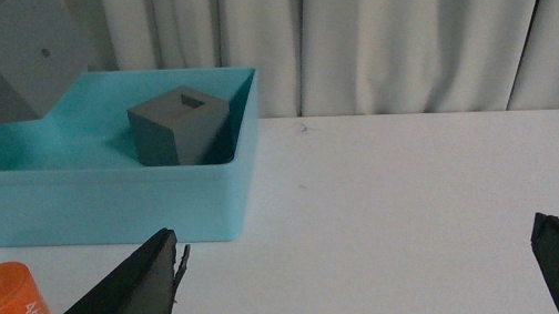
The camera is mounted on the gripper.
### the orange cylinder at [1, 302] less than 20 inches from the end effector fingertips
yes

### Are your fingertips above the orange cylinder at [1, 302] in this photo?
yes

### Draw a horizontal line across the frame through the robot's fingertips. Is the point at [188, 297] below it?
yes

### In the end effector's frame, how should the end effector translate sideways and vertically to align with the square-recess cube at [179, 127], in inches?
left by 5.8 inches and down by 6.9 inches

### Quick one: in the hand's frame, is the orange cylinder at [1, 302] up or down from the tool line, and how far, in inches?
down by 7.4 inches

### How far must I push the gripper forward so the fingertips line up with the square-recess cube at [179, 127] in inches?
14.2 inches

